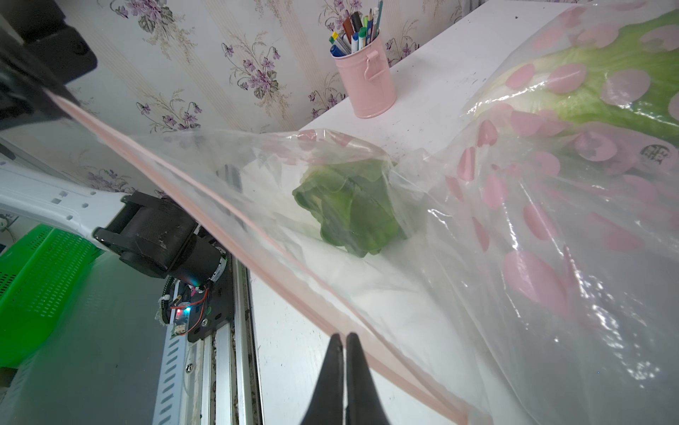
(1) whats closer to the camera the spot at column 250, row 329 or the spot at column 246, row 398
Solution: The spot at column 246, row 398.
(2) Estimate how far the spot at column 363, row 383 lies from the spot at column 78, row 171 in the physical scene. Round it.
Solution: 74 cm.
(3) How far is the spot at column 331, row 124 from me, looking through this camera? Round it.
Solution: 52 cm.
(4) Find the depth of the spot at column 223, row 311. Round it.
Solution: 33 cm.
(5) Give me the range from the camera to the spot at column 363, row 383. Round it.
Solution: 7 cm.
